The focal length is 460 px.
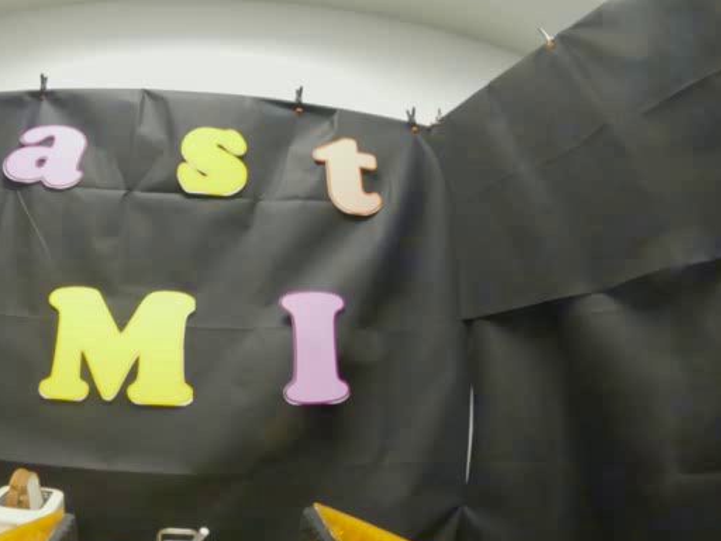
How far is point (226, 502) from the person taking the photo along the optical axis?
2.775ft

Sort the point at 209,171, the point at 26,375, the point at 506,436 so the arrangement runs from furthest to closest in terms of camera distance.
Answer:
the point at 209,171 > the point at 506,436 > the point at 26,375

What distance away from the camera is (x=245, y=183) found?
120.7 centimetres

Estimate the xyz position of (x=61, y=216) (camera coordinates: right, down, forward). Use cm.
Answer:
(-73.1, -18.3, 98.0)

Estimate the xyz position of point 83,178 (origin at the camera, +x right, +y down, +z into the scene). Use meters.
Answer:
(-0.703, -0.309, 1.049)

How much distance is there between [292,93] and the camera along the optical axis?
58.17 inches

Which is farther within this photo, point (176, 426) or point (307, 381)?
point (307, 381)

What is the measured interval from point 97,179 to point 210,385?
692 millimetres

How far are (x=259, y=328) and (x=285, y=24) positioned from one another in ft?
5.773

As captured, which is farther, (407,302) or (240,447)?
(407,302)

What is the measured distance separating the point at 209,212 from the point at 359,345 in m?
0.539

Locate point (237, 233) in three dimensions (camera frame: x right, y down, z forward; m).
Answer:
(-0.305, -0.111, 1.136)

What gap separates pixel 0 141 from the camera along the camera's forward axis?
1.014 m

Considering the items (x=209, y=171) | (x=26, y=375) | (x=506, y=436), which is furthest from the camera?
(x=209, y=171)

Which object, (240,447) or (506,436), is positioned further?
(506,436)

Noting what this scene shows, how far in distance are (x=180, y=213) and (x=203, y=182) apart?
0.421ft

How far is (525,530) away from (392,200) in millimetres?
1040

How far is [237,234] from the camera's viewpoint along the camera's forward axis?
1.136 meters

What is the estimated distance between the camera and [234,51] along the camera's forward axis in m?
1.725

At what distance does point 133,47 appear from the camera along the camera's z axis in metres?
1.603

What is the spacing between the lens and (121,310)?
943mm

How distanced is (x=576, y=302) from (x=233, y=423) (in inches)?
33.19

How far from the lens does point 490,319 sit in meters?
1.189
